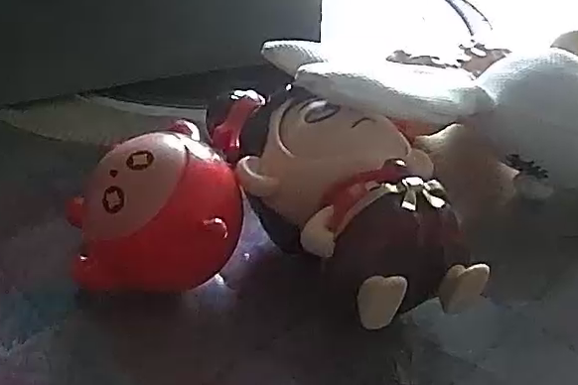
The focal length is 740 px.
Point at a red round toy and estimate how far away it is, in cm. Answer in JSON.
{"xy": [161, 230], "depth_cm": 20.3}
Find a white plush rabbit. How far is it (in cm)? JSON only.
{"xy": [556, 134], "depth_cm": 24.1}
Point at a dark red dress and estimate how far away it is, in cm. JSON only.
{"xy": [367, 214], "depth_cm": 19.6}
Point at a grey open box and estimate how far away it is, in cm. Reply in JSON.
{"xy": [40, 26], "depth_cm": 30.9}
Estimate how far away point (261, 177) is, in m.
0.22
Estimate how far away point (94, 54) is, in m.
0.33
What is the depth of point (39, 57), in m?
0.32
